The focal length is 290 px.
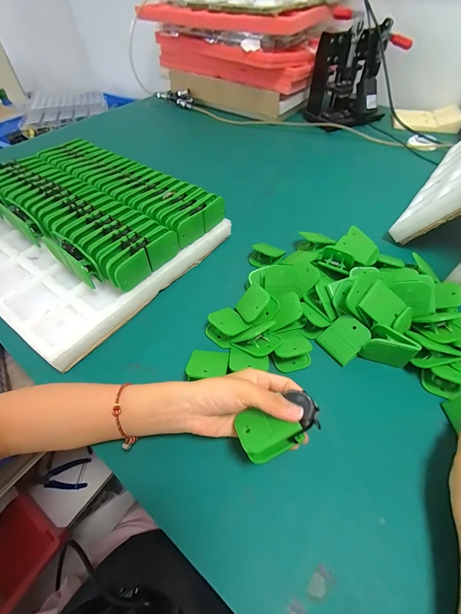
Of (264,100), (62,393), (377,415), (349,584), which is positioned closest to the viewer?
(349,584)

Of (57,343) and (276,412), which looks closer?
(276,412)

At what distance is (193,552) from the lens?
0.262m

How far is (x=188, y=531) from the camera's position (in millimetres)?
271

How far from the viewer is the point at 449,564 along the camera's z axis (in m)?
0.240

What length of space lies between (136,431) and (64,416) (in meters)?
0.070

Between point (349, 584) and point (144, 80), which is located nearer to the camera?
point (349, 584)

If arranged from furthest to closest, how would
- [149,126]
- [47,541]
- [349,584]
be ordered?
[149,126], [47,541], [349,584]

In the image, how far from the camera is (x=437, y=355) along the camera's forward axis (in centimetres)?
34.3

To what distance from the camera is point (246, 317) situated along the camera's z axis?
1.267 ft

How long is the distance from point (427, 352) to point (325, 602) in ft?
0.890

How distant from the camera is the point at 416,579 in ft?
0.777

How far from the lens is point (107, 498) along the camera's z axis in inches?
31.32

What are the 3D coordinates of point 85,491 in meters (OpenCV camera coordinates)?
(-0.305, 0.388, 0.607)

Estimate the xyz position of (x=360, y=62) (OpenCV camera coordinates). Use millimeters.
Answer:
(359, -672, 792)

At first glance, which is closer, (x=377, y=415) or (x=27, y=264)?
(x=377, y=415)

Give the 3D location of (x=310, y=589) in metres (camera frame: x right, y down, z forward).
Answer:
(0.067, 0.236, 0.240)

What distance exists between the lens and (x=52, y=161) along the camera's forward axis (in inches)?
22.05

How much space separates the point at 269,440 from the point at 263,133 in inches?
33.91

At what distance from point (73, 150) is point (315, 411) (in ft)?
2.153

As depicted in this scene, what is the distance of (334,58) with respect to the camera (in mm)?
742

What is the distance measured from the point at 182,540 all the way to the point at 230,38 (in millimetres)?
1057

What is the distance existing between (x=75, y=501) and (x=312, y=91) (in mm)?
1178
